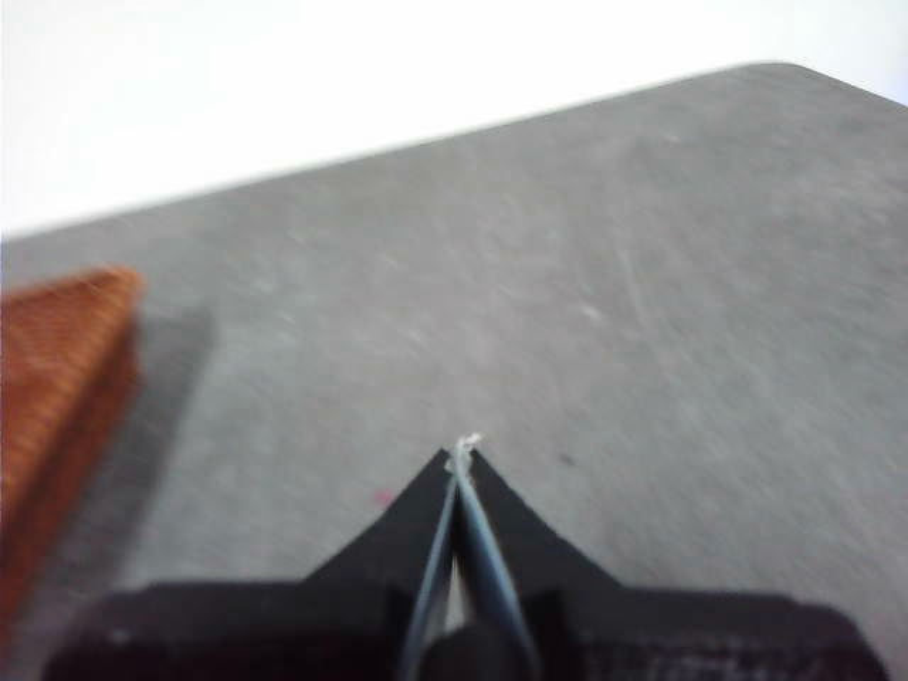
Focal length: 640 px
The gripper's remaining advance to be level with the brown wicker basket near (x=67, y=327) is 11.1 inches.
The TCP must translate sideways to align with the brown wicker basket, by 10.2 inches left.
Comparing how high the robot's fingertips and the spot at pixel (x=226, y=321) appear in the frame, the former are lower.
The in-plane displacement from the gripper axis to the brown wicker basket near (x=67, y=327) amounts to 10.2 inches left and 2.9 inches down.
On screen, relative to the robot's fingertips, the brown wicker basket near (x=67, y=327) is higher.
